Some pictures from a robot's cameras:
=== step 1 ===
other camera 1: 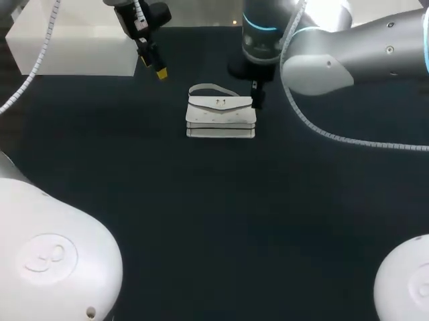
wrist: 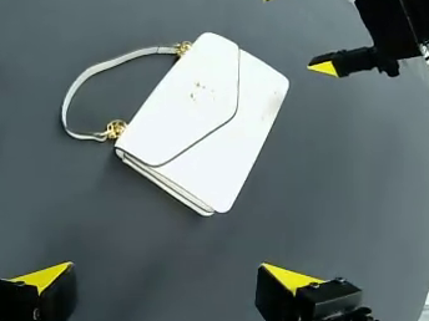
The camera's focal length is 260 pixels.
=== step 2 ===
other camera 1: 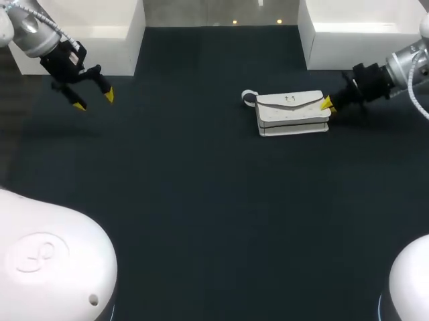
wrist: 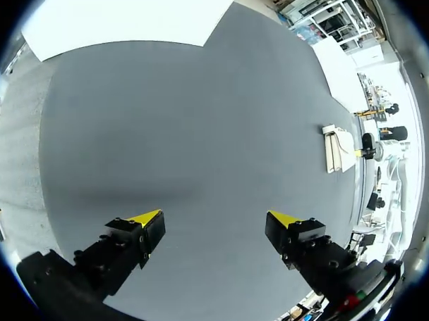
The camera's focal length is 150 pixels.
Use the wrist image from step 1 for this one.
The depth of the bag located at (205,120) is 28.1 cm.
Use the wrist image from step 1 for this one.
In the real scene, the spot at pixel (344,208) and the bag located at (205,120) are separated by 28.6 cm, point to point.
